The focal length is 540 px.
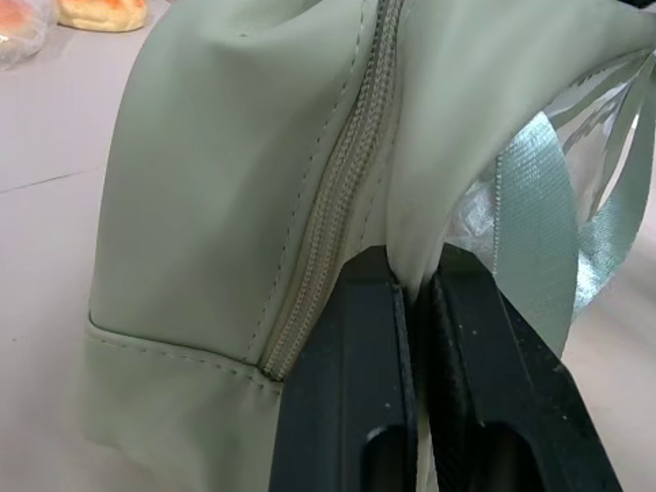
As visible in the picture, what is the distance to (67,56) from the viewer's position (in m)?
0.42

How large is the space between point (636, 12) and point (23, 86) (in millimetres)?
377

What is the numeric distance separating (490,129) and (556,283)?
0.05m

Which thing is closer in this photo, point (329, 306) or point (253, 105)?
point (329, 306)

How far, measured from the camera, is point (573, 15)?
9.4 cm

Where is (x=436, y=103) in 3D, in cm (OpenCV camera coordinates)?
(1.8, -2.4, 8.8)

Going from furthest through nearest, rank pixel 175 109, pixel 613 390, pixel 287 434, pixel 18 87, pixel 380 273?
pixel 18 87 → pixel 613 390 → pixel 175 109 → pixel 380 273 → pixel 287 434

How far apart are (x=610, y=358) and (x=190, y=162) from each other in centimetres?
24.5

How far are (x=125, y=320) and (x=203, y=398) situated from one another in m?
0.03

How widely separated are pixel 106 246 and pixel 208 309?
0.03 m

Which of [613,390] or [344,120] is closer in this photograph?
[344,120]

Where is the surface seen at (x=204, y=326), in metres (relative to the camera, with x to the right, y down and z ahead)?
(-0.027, 0.018, 0.119)

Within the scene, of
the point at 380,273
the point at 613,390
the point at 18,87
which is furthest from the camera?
the point at 18,87

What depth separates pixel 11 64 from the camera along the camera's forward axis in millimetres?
382

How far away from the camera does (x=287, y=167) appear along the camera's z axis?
0.11 m

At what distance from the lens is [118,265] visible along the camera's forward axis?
0.396ft

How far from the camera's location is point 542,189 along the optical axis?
0.10 meters

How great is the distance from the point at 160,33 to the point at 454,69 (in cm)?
6.4

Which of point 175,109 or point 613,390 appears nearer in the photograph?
point 175,109

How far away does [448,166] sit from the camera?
0.08 meters

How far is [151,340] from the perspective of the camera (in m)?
0.12

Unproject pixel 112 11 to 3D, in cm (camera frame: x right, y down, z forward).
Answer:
(-18.8, -20.6, 47.1)

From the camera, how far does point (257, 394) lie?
0.12 meters
